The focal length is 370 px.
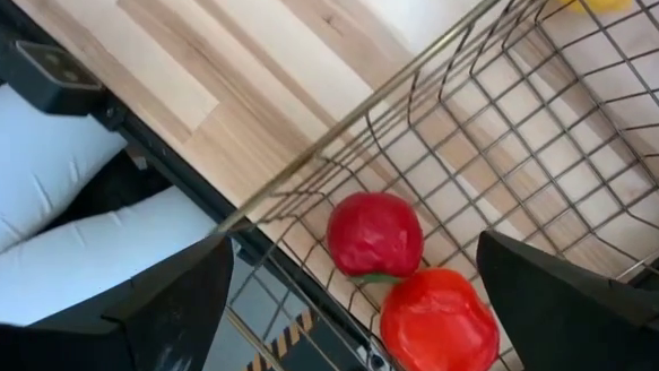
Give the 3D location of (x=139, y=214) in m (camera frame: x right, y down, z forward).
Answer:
(-0.247, 0.038, 0.473)

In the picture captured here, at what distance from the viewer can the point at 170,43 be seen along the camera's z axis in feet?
0.920

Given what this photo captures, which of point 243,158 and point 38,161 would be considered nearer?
point 243,158

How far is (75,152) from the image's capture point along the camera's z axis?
0.503 metres

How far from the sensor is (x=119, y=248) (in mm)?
458

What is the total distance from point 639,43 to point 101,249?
1.878 feet

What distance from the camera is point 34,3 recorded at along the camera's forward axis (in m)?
0.282

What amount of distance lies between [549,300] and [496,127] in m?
0.221

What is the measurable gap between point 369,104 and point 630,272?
264mm

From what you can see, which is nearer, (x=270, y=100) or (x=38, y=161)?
(x=270, y=100)

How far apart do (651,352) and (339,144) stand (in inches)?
9.32

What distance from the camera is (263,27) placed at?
275 mm

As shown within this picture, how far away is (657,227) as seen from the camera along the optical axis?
27.4 cm

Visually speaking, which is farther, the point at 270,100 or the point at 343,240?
the point at 270,100

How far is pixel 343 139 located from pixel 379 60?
6.4cm

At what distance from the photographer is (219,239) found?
9.8cm

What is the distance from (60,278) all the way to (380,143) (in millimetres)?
435

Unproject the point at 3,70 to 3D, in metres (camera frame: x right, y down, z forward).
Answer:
(-0.214, -0.075, 0.235)

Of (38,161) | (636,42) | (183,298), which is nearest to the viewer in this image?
(183,298)

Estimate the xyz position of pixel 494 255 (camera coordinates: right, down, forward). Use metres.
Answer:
(0.044, 0.019, 0.099)

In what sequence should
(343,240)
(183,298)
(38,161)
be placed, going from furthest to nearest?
(38,161)
(343,240)
(183,298)

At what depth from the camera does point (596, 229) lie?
0.915 feet

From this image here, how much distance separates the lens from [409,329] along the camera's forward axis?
0.237 m
